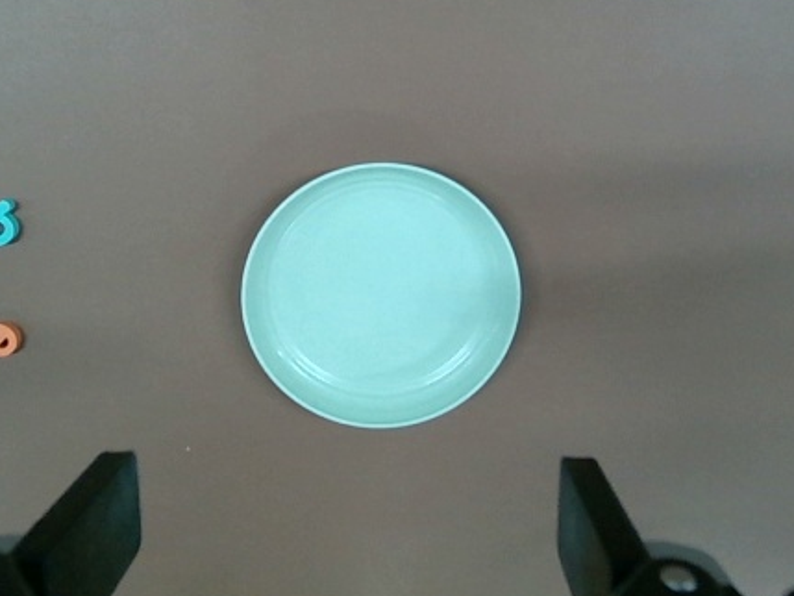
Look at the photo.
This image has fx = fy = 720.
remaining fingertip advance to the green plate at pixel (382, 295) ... 0.36 m
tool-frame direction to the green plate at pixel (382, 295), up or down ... down
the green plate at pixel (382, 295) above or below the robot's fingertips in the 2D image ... above
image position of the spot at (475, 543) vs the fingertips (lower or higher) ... lower
